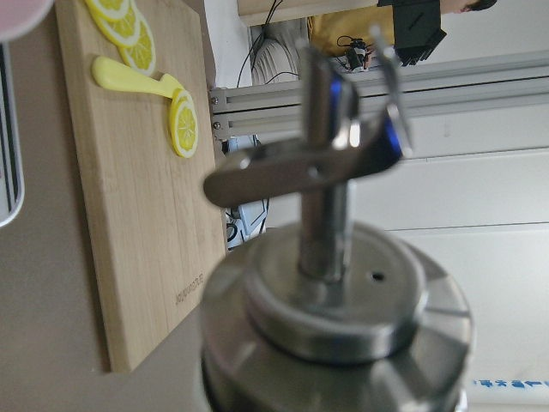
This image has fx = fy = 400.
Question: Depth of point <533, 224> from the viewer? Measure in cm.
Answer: 221.9

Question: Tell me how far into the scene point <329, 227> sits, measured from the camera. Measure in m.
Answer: 0.125

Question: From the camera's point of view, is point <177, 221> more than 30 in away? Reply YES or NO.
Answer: NO

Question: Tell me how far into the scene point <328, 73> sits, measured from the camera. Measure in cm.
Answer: 11.0

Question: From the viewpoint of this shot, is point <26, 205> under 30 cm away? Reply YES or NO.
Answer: YES

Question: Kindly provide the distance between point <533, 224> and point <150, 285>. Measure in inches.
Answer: 96.1

